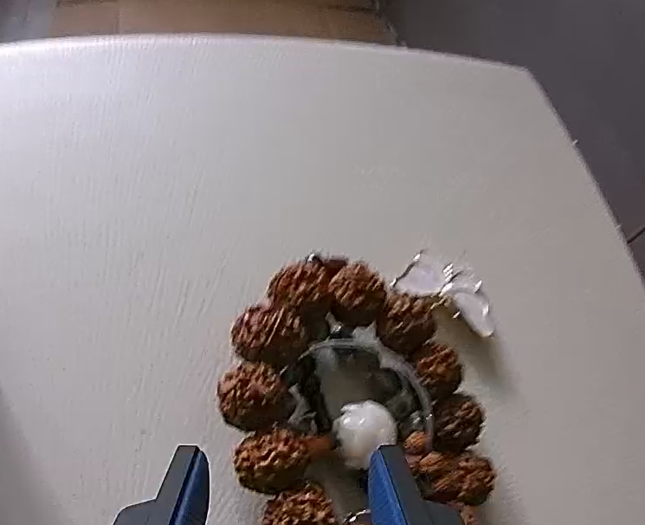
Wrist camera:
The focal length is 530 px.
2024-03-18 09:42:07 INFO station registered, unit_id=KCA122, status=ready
Which object has the greater depth, the spot at pixel (406, 405) or the white table seen at (125, 205)?
white table seen at (125, 205)

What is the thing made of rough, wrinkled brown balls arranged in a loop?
It looks like a beaded bracelet.

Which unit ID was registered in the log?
The registered unit ID was KCA122.

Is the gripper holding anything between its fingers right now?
Nothing is clearly being held.

Estimate the camera's range to the white round bead seen at (365, 428). Give it in cm. Number only.
13.6

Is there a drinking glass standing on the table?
No, there isn't.

Is the spot at pixel (106, 411) more in the foreground than the spot at pixel (455, 113)? (yes/no)
Yes

From this vantage point, how far off is the spot at pixel (557, 82) in cm? Number only.
67.1

